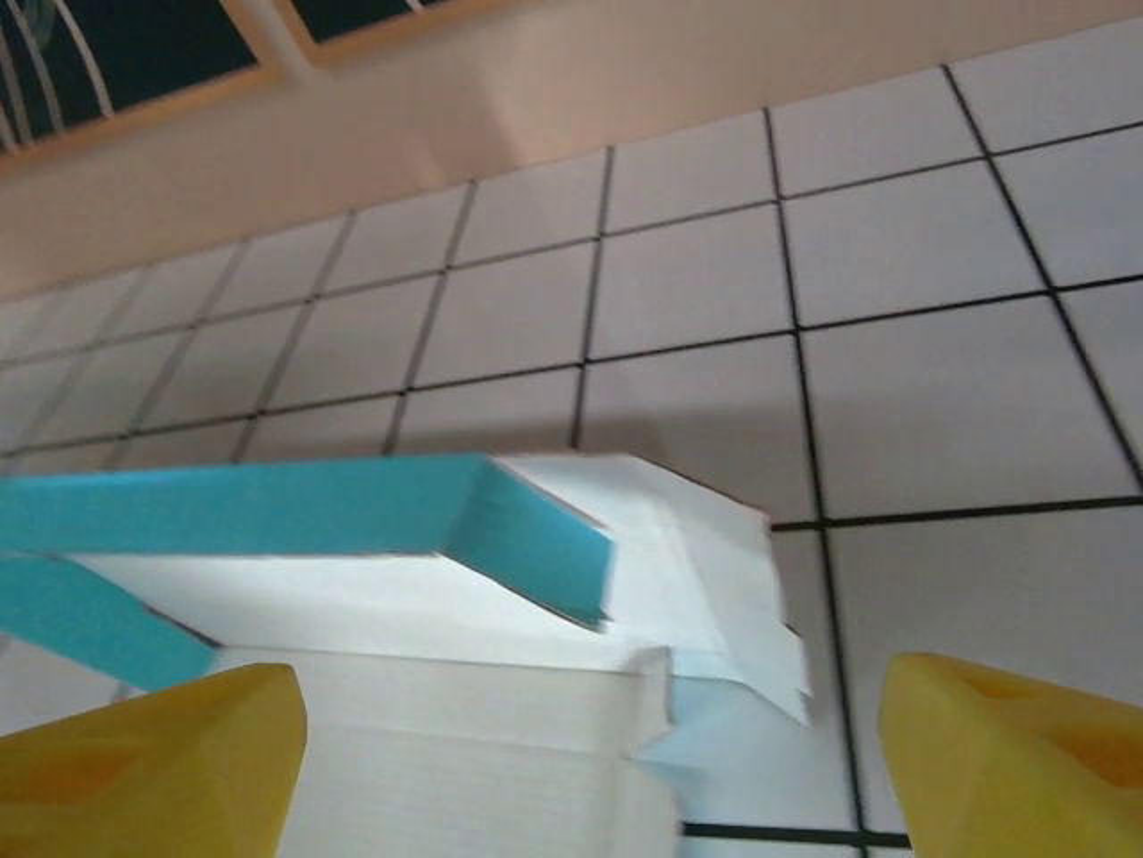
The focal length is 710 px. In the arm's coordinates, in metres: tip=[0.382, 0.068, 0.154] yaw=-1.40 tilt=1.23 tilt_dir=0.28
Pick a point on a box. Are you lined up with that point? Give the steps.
Box: at (306, 510)
Going straight down, the gripper lands: below the picture
Offset right in the picture ≈ -0.068 m
Offset up in the picture ≈ 0.055 m
Picture right, in the arm's axes = (cos(yaw), sin(yaw)) = (cos(-1.40), sin(-1.40)) = (0.170, -0.985)
Picture up, in the arm's axes = (-sin(yaw), cos(yaw)) = (0.985, 0.170)
Move = offset right * picture right + offset up * picture up = -0.068 * (0.170, -0.985) + 0.055 * (0.985, 0.170) = (0.043, 0.076) m
Goal = tip + move = (0.382, 0.068) + (0.043, 0.076) = (0.425, 0.144) m
Length of the move = sqrt(0.043^2 + 0.076^2) = 0.087 m
Lined up (within 0.02 m)? 0.087 >= 0.02, so no
